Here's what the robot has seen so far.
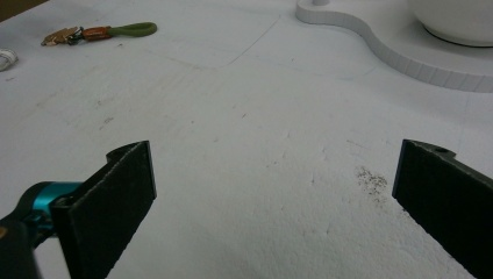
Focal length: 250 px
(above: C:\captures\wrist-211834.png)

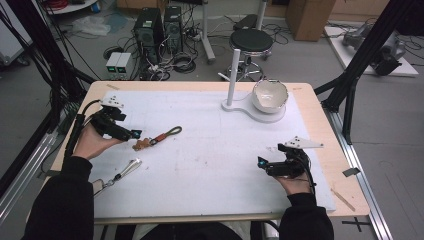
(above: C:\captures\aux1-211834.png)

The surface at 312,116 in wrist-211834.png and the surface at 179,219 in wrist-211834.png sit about 12.4 centimeters from each other.
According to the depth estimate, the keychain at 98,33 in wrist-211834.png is 33.4 centimeters from the camera.
